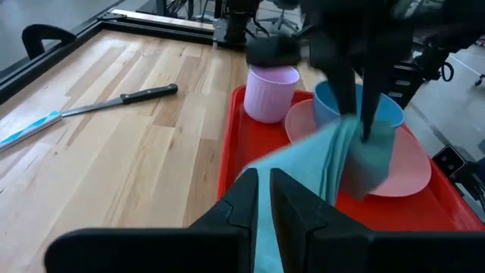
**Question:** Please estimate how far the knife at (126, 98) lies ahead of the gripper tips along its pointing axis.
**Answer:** 33.9 centimetres

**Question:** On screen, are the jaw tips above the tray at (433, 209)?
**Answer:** yes

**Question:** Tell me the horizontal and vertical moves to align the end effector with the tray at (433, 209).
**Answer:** 27.2 centimetres to the right; 16.8 centimetres down

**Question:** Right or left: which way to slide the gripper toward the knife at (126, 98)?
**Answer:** left

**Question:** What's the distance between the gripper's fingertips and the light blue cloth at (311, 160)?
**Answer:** 9.8 centimetres

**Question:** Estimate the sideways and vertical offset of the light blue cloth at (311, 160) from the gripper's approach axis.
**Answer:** 4.3 centimetres to the right; 2.8 centimetres down

